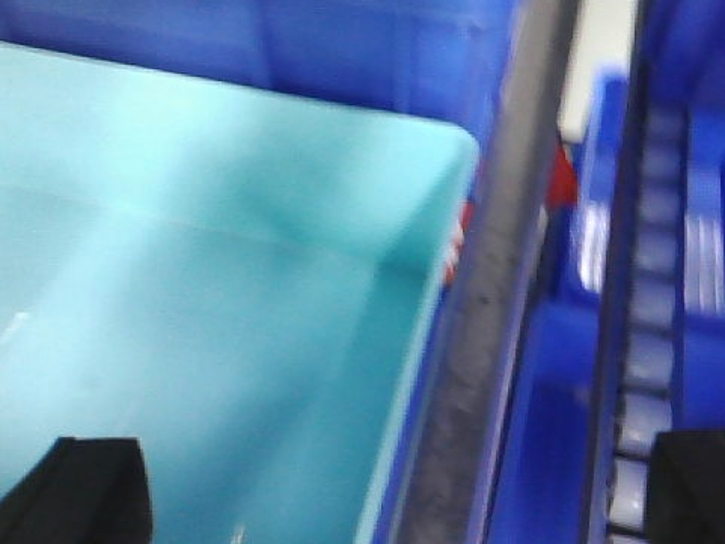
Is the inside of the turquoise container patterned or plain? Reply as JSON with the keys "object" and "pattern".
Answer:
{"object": "turquoise container", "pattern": "plain"}
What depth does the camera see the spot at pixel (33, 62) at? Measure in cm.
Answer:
Roughly 36.0 cm.
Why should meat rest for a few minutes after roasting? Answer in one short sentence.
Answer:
Resting helps the meat keep more of its juices when it is cut.
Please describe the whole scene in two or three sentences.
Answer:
A smooth, light turquoise container fills the left side of this blurry photo, with a blue plastic wall behind it. A grey rail runs beside it, and on the right there are blue plastic bins and a strip with a row of pale rollers. Dark gripper parts show in the two bottom corners, and bits of something red can be seen near the rail.
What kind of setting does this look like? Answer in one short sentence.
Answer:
It looks like a storage or sorting area with plastic bins and a roller track.
